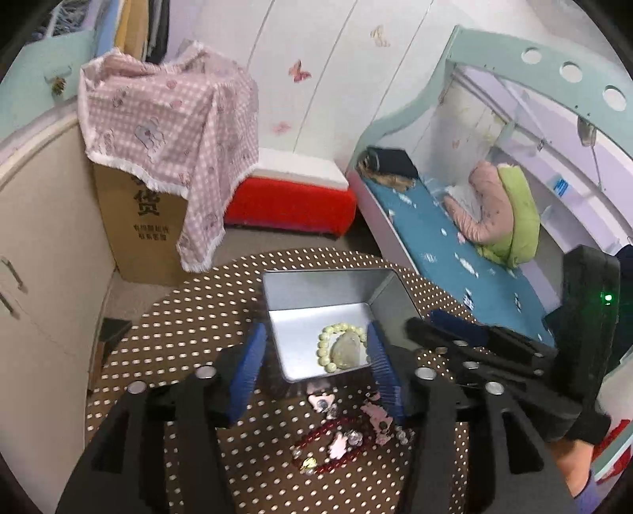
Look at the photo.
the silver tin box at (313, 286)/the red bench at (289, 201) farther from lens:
The red bench
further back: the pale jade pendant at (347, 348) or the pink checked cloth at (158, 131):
The pink checked cloth
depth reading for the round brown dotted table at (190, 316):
21.7 cm
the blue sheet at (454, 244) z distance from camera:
117.3 cm
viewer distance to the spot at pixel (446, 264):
100.6 cm
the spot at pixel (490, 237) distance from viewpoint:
116.5 cm
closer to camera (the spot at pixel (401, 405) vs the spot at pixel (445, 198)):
The spot at pixel (401, 405)
